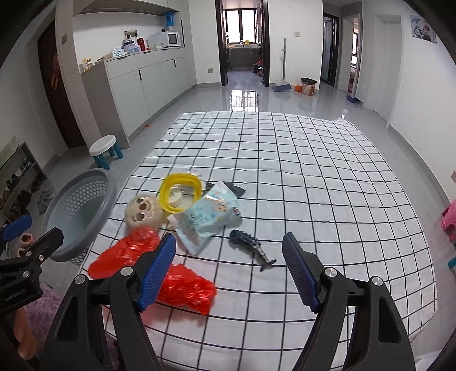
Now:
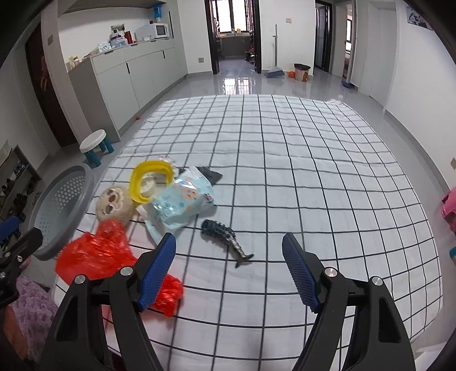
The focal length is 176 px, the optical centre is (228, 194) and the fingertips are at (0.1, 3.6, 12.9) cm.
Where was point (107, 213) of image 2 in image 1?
[138, 221]
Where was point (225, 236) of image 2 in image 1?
[252, 244]
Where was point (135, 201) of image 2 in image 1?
[165, 210]
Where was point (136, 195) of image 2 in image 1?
[165, 205]
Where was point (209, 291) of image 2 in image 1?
[237, 292]
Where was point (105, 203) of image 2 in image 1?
[136, 211]
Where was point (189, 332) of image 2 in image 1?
[219, 329]
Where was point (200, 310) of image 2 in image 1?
[230, 308]
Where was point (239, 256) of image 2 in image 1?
[264, 262]
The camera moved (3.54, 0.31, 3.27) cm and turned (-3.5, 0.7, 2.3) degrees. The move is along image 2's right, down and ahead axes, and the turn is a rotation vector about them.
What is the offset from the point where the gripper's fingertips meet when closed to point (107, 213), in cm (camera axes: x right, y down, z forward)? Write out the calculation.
In image 1: (138, 221)
Lens distortion: too large to triangulate
Estimated depth ≈ 20.3 cm
Right of the camera ≈ -17.2 cm
Down from the camera ≈ 2.7 cm
From the fingertips = (right, down, depth) - fingertips = (-17.2, 2.7, 20.3) - (0.1, 3.6, 12.9) = (-17.3, -0.9, 7.4) cm
If I closed now, would that point be between the fingertips? no
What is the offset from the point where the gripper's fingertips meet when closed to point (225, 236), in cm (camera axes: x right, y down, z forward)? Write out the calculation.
In image 1: (252, 244)
Lens distortion: small
Without the rotation = (252, 244) rotated by (3.5, -0.7, -2.3) degrees = (251, 232)
Parallax in x = 251 - 225 = 26 px
Pixels from centre = 251 - 228 = 23 px
Depth = (focal length · move right - pixels from centre · move ahead) / parallax = (176 · 3.54 - 23 · 3.27) / 26 = (623.04 - 75.21) / 26 = 547.83 / 26 = 21.1 cm
Right of the camera = (x - centre x) · depth / focal length = (225 - 228) · 21.1 / 176 = -0.4 cm
Down from the camera = (y - centre y) · depth / focal length = (236 - 194) · 21.1 / 176 = 5.0 cm
From the fingertips = (right, down, depth) - fingertips = (-0.4, 5.0, 21.1) - (0.1, 3.6, 12.9) = (-0.5, 1.4, 8.2) cm
If I closed now, would that point be between the fingertips? no
